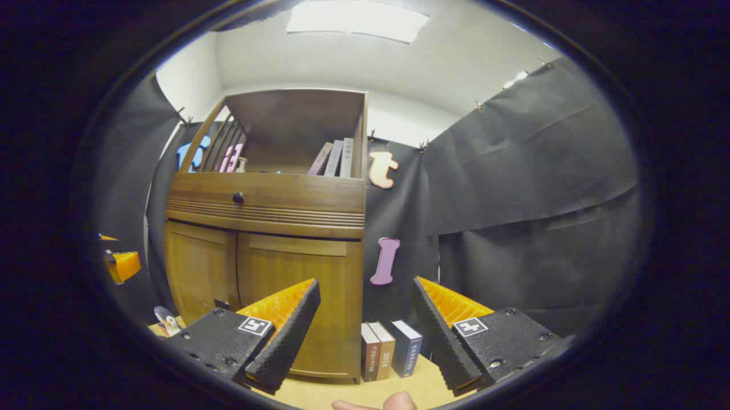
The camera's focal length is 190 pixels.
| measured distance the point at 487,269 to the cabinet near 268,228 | 80 centimetres |
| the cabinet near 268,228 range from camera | 33 centimetres |
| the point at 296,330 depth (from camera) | 8 centimetres |
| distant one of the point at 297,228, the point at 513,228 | The point at 513,228 |
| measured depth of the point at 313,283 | 14 centimetres |
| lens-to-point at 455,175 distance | 89 centimetres |
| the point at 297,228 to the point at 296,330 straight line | 29 centimetres |
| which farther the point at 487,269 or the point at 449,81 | The point at 449,81 |
